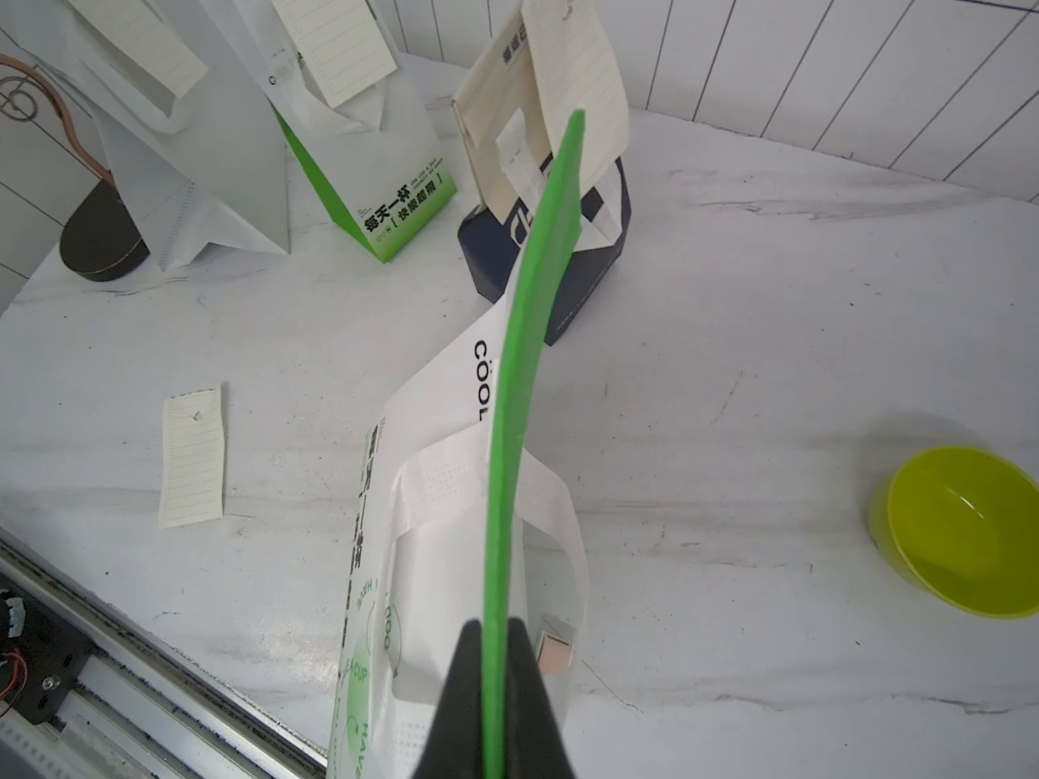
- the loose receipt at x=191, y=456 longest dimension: 132 millimeters.
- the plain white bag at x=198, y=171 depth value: 417 millimeters.
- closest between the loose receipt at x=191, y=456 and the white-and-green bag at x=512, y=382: The white-and-green bag.
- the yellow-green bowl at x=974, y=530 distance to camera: 349 millimeters.
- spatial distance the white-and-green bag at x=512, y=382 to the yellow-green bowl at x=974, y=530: 477 millimeters.
